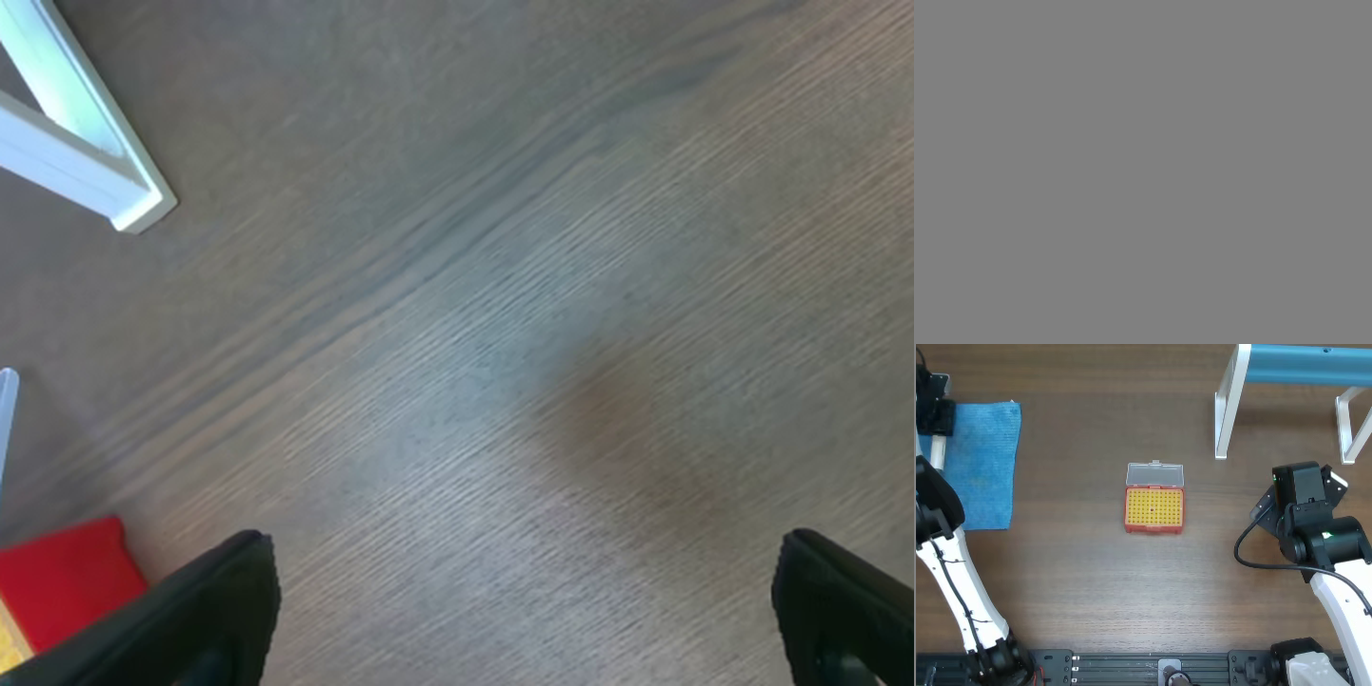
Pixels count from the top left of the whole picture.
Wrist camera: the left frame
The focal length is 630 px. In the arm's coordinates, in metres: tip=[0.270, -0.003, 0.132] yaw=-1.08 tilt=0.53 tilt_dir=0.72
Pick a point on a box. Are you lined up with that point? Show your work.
Box: at (52, 574)
Spot straight below the gripper: (578, 432)
Error right in the picture ≈ -0.193 m
Error up in the picture ≈ -0.056 m
Picture right, in the arm's axes = (cos(yaw), sin(yaw)) = (cos(-1.08), sin(-1.08)) = (0.471, -0.882)
Picture up, in the arm's axes = (-sin(yaw), cos(yaw)) = (0.882, 0.471)
Move = error right × picture right + error up × picture up = -0.193 × (0.471, -0.882) + (-0.056) × (0.882, 0.471) = (-0.140, 0.144) m
Target = tip + move = (0.270, -0.003) + (-0.140, 0.144) = (0.130, 0.141) m
Length of the move = √((-0.140)² + 0.144²) = 0.201 m
Lined up (within 0.02 m)? 0.201 ≥ 0.02, so no
